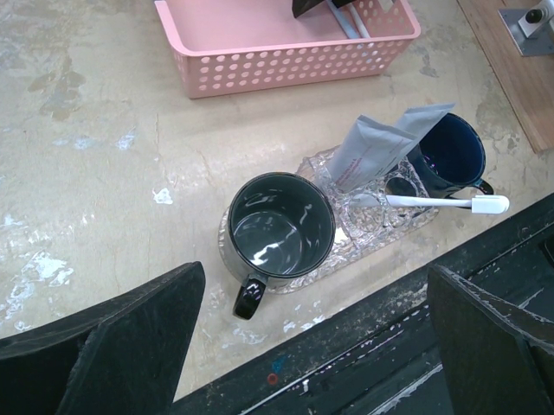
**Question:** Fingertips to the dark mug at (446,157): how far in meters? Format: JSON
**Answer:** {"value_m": 0.358}

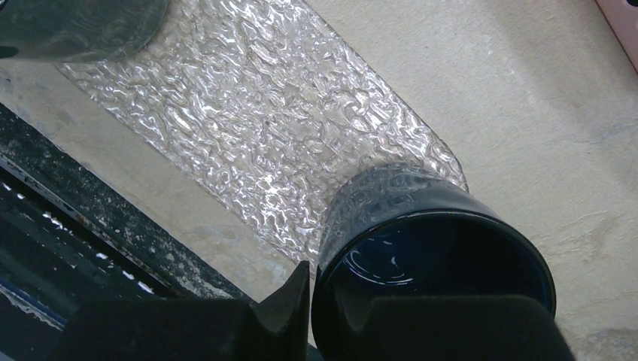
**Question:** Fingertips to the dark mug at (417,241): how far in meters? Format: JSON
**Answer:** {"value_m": 0.077}

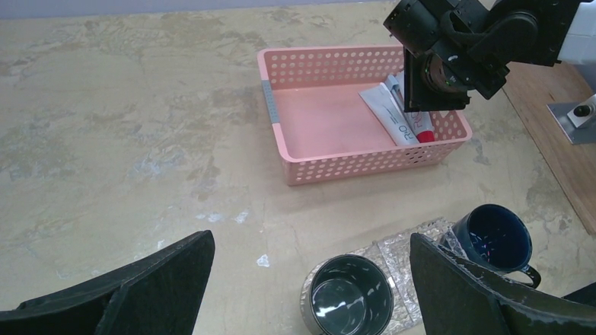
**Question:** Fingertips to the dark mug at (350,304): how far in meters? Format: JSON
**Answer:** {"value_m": 0.300}

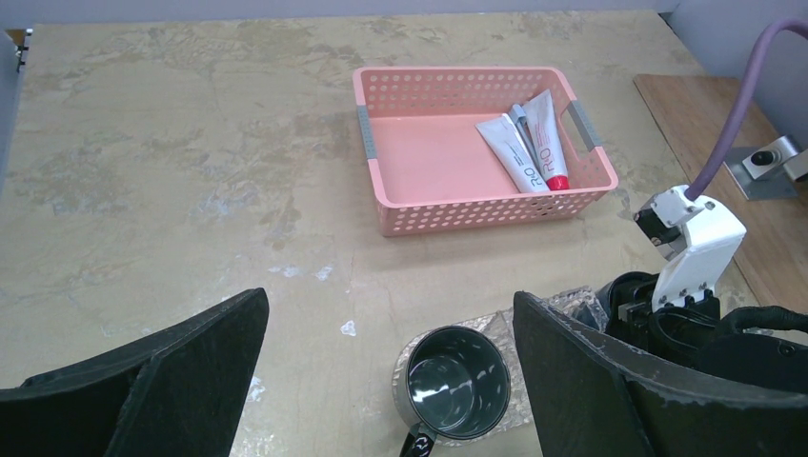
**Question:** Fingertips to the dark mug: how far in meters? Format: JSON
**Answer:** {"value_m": 0.298}

